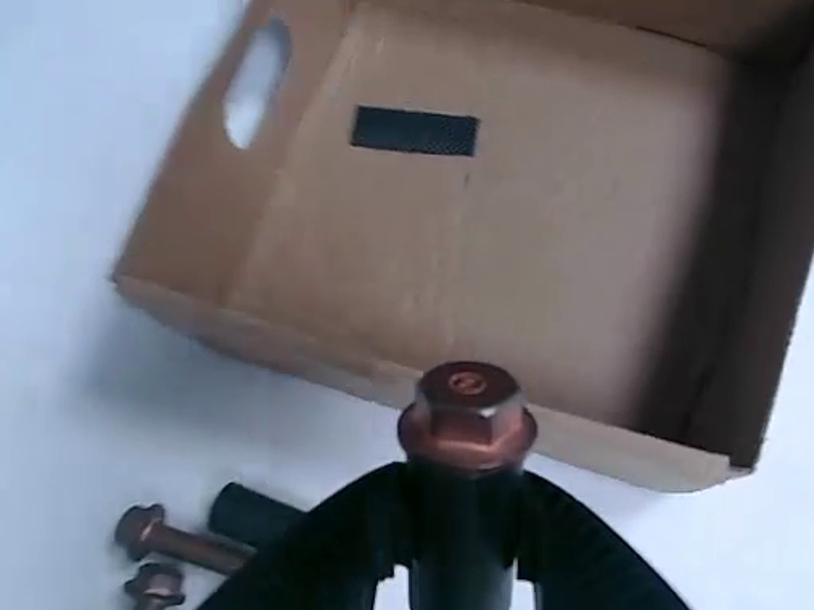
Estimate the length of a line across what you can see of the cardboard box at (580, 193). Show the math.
Actual size ≈ 19.9 cm
Opposite edges: (202, 87), (812, 258)
Apparent size = √((812 - 202)² + (258 - 87)²) = 634 px
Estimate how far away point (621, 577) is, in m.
0.106
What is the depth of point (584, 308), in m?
0.270
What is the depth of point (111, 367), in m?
0.274
